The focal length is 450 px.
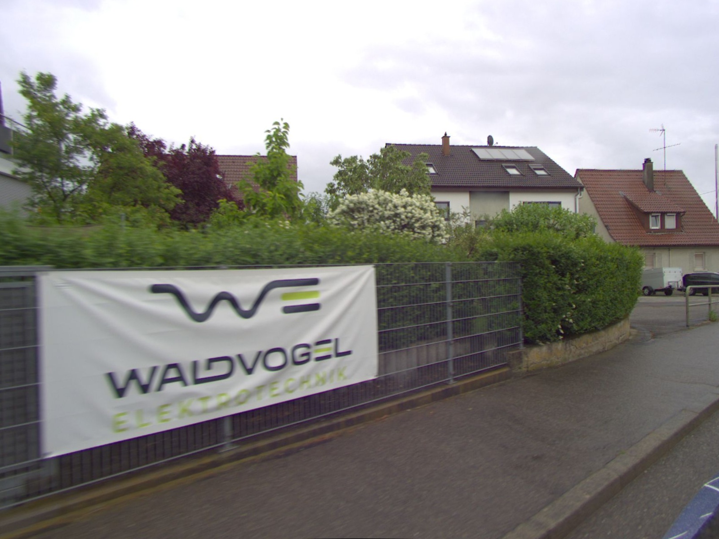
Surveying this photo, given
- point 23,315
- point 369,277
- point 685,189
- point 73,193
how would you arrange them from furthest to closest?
1. point 685,189
2. point 73,193
3. point 369,277
4. point 23,315

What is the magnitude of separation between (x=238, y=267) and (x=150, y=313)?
3.24 ft

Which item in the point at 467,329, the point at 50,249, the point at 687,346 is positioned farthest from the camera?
the point at 687,346

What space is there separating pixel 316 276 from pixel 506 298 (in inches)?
122

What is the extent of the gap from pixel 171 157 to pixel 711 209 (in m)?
38.7

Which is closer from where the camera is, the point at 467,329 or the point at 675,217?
the point at 467,329

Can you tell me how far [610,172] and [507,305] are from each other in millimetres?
35946

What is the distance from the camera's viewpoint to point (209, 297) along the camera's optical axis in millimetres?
3060

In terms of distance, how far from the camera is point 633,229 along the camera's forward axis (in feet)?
106

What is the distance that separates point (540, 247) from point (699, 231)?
35304 mm

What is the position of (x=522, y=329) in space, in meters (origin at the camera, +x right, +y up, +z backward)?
(2.09, -0.75, -5.74)

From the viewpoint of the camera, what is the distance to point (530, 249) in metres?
5.72

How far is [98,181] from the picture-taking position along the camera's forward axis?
10930 millimetres

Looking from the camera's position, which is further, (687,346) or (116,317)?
(687,346)

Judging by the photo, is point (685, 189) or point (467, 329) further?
point (685, 189)

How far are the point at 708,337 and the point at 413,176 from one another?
463 inches

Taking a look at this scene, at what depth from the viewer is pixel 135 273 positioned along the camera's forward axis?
9.10 ft

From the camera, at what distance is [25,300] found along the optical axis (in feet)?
8.38

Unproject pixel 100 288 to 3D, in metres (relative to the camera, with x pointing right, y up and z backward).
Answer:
(-1.53, -0.11, -2.65)

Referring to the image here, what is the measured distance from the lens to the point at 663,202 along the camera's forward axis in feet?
109

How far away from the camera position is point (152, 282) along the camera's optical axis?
111 inches

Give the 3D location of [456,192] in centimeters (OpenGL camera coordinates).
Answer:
(657, 496, -3001)

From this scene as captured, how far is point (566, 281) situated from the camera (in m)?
6.15
